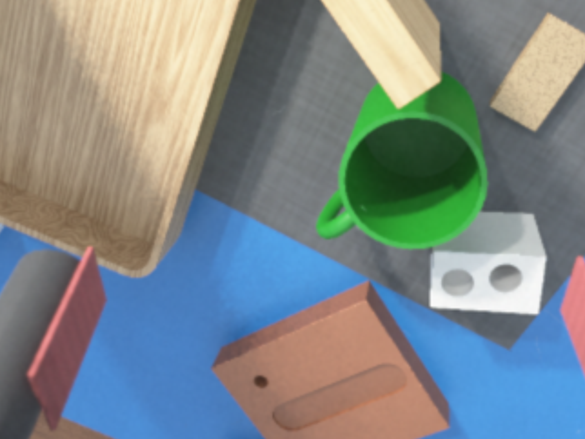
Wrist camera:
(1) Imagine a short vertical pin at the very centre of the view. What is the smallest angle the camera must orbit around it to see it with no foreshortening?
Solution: Approximately 62°
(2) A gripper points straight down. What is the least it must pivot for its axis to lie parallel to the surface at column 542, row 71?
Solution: Approximately 90°
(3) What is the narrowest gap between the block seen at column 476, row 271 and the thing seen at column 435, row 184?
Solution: Approximately 2 centimeters
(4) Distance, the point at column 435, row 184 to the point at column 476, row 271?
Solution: Approximately 6 centimeters
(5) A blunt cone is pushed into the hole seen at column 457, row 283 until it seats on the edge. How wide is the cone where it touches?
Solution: Approximately 2 centimeters
